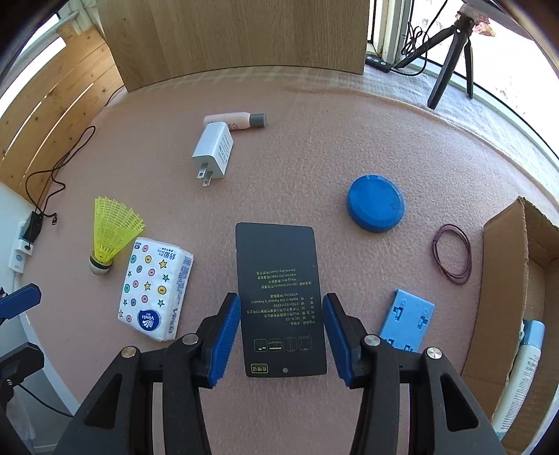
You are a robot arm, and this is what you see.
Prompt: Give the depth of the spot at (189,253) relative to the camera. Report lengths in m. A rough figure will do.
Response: The camera sees the spot at (189,253) at a depth of 0.16 meters.

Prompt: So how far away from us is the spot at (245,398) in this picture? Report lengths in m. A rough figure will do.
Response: As far as I can tell, the spot at (245,398) is 0.13 meters from the camera.

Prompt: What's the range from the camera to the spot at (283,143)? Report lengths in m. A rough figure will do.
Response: The spot at (283,143) lies at roughly 0.20 meters from the camera.

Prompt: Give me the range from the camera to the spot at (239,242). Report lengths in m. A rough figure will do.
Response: The spot at (239,242) lies at roughly 0.13 meters from the camera.

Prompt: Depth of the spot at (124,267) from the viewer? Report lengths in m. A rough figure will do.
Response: The depth at the spot at (124,267) is 0.18 meters.

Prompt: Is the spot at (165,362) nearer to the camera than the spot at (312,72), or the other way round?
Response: Of the spot at (165,362) and the spot at (312,72), the one nearer the lens is the spot at (165,362).

